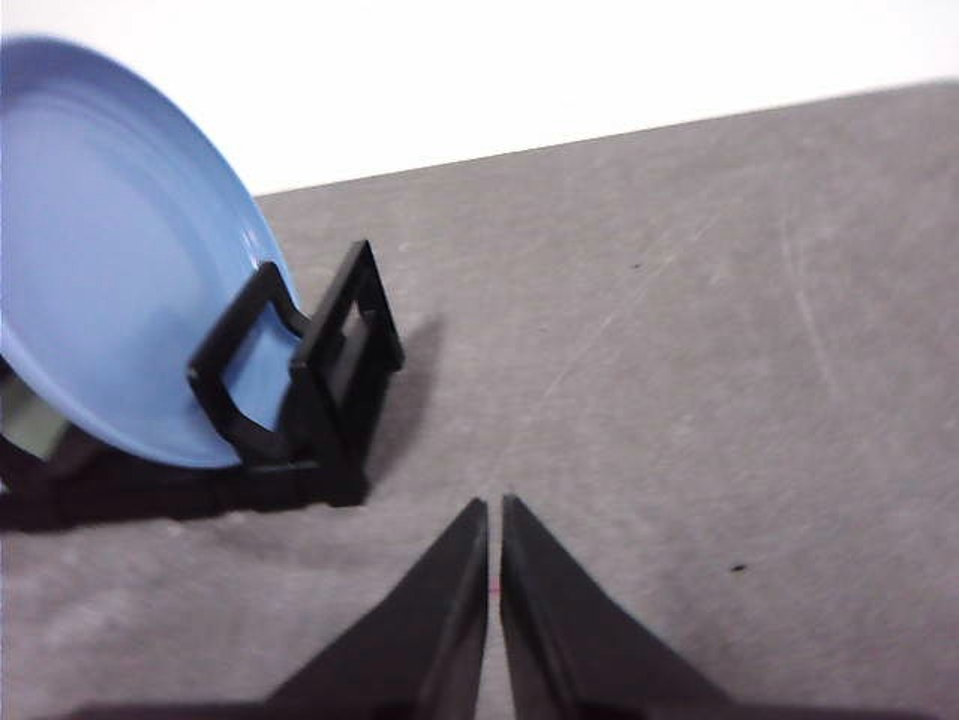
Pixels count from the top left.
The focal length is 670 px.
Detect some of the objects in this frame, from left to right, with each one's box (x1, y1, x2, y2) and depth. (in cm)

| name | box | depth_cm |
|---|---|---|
| blue plate | [0, 38, 297, 466] | 32.4 |
| black dish rack | [0, 240, 403, 531] | 33.7 |

